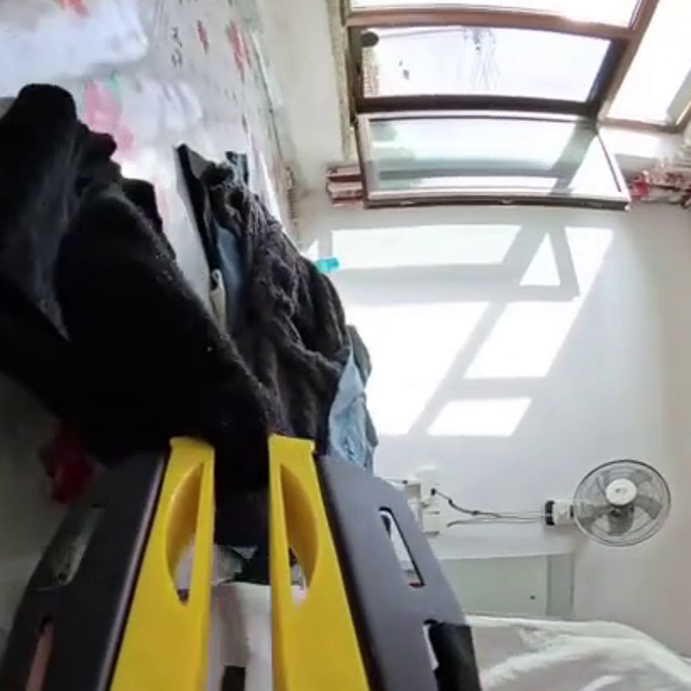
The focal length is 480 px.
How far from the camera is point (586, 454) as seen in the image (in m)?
2.541

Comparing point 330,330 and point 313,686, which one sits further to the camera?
point 330,330

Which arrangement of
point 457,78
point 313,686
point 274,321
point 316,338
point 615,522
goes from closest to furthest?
point 313,686
point 274,321
point 316,338
point 615,522
point 457,78

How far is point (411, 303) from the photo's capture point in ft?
9.394

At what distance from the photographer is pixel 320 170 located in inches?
116.04

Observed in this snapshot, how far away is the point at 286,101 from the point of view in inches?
95.32

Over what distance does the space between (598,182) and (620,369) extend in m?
1.163

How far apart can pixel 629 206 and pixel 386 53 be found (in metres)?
1.678

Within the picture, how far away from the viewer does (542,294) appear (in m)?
2.830

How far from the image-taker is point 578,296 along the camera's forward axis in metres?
2.813

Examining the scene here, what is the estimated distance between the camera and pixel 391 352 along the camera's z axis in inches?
109.58

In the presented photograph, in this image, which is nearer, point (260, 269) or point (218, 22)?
point (260, 269)

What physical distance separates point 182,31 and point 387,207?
1.965 meters

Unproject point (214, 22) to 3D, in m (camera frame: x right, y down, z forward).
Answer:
(-0.342, -0.997, 1.263)

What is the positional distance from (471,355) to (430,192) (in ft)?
3.094

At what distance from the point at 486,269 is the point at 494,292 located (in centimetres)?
15.7

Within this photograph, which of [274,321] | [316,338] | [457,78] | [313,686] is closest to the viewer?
[313,686]

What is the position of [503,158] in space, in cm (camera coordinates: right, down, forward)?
(105.3, -123.1, 301.9)

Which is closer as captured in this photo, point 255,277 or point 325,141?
point 255,277

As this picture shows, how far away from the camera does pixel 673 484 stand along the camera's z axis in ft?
7.925

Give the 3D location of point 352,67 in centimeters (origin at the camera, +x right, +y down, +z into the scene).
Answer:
(9.2, -154.4, 247.4)

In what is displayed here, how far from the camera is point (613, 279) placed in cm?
282.8

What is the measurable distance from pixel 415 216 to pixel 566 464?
171.9 cm
